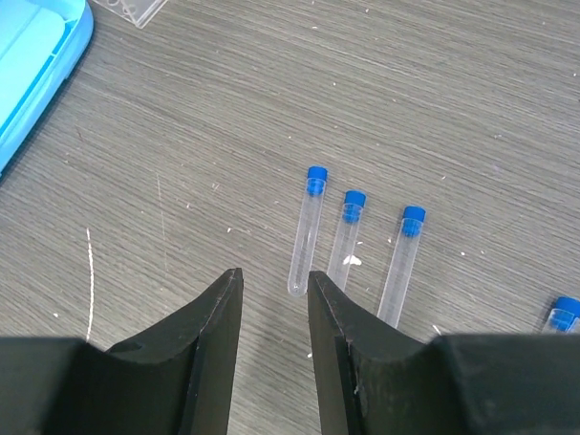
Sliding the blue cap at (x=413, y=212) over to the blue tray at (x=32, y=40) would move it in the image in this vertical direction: up.
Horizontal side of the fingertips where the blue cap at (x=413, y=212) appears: right
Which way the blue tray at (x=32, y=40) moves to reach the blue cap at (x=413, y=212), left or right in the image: right.
